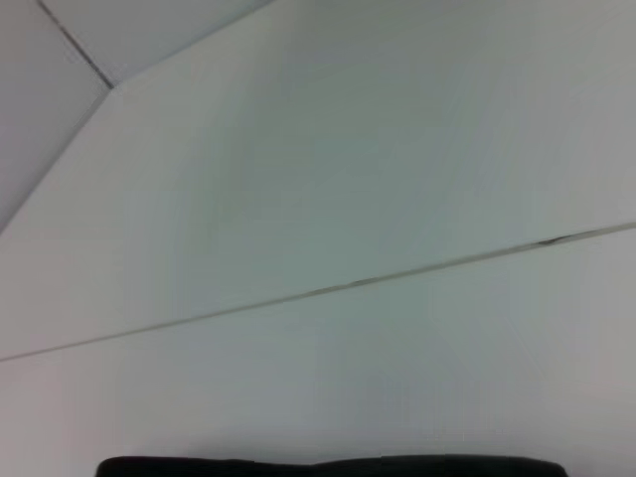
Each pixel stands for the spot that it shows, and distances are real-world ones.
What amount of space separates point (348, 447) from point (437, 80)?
12.45 inches

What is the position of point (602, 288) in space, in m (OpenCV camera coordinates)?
(0.127, 0.022, 0.276)

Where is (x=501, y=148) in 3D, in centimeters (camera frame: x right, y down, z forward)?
(11.3, -5.8, 38.6)

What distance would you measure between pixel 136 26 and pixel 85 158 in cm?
25.5

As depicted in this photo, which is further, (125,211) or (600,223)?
(125,211)

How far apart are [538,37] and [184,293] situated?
1.090 ft

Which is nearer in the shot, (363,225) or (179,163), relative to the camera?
(363,225)

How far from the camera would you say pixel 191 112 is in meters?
0.768

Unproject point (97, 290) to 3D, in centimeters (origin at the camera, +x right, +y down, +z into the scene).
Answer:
(-20.5, 4.6, 54.9)

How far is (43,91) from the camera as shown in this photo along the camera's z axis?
944mm

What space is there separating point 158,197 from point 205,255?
16.9 centimetres

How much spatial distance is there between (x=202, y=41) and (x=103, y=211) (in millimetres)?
416

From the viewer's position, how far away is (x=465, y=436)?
0.855 feet

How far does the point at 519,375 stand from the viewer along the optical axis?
0.877 ft

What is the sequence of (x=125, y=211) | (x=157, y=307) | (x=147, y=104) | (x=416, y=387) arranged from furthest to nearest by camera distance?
1. (x=147, y=104)
2. (x=125, y=211)
3. (x=157, y=307)
4. (x=416, y=387)

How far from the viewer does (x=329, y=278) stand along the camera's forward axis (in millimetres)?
385

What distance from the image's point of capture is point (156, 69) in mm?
1002

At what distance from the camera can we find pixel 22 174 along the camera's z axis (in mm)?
888

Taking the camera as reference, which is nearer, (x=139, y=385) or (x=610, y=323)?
(x=610, y=323)

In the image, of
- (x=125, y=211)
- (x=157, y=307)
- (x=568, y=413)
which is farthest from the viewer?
(x=125, y=211)

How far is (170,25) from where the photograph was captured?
96.5 centimetres

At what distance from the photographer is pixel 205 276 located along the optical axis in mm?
468

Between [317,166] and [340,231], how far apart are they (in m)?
0.100
